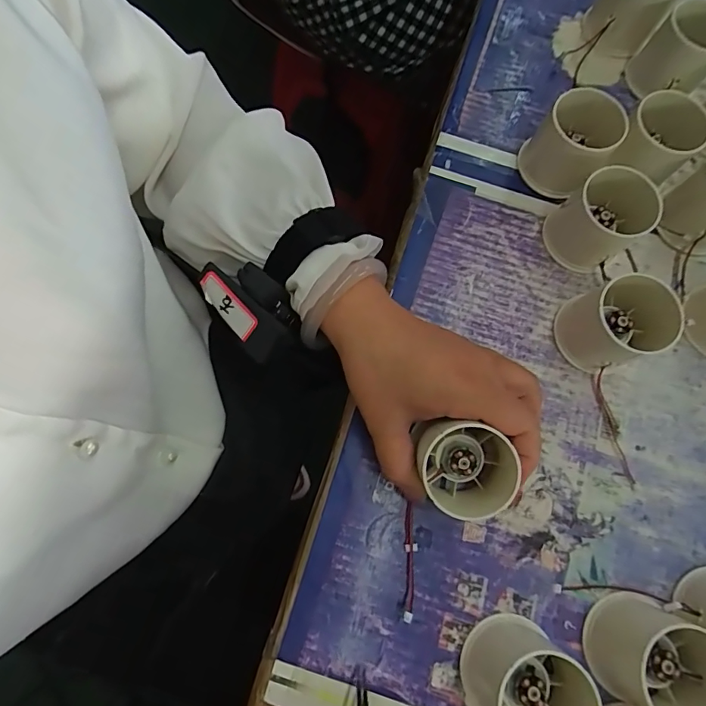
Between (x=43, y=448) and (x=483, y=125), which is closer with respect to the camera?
(x=43, y=448)

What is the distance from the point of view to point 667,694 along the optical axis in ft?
0.851

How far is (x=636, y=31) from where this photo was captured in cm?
35.7

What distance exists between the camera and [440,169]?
343 millimetres

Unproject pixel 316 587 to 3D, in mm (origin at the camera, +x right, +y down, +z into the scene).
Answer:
(-22, 139, 274)

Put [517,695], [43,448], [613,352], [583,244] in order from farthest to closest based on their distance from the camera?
[583,244], [613,352], [517,695], [43,448]

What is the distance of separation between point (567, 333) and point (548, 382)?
0.036 metres

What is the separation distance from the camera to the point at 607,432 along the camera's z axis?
307mm

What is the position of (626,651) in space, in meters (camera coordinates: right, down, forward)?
(0.148, 0.162, 0.256)

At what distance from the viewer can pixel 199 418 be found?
31.4 centimetres

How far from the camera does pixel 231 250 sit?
0.291m

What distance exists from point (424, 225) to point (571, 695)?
293 millimetres

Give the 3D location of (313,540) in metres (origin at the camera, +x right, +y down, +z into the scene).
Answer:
(-0.024, 0.114, 0.282)

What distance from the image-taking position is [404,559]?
28.1 cm

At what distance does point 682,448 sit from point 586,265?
0.446 ft

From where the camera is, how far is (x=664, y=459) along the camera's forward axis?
30.5 cm

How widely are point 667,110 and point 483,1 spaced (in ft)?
0.591

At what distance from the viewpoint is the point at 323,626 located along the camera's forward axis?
0.883 feet

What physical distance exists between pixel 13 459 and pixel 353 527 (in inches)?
7.14

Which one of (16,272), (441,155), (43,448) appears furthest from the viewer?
(441,155)

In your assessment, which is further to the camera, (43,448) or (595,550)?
(595,550)

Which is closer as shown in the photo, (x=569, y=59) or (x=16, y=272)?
(x=16, y=272)

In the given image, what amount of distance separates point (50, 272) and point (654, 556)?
36.5cm
